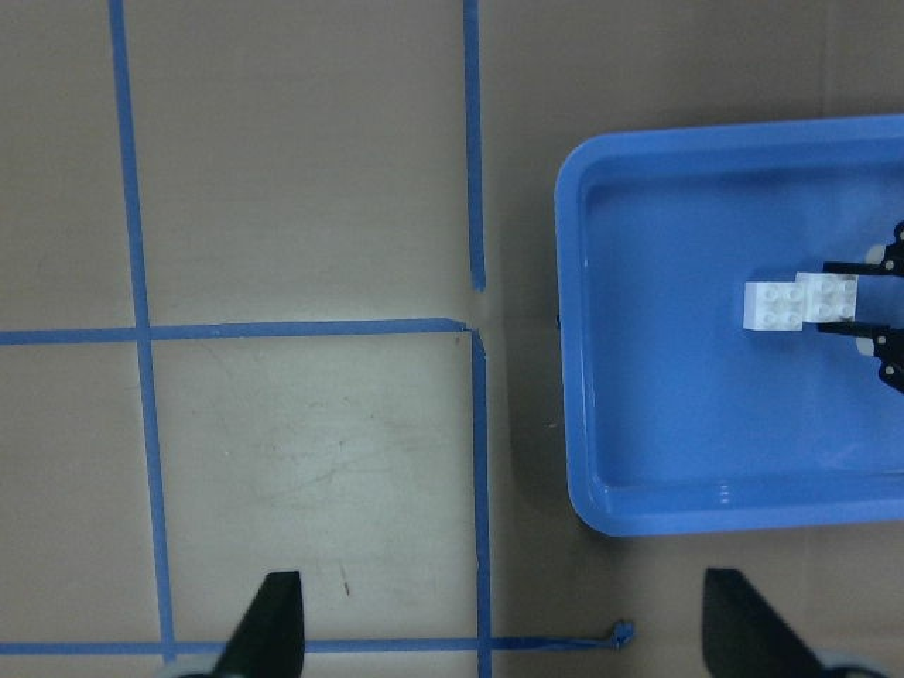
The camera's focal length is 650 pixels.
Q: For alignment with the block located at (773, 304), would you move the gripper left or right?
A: It's right for the block located at (773, 304).
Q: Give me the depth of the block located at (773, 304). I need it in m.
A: It's roughly 0.439 m from the lens.
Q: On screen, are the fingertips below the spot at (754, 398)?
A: Yes.
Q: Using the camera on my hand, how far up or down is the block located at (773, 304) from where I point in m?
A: 0.051 m up in the tool frame.
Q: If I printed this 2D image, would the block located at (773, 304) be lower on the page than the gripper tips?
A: No.
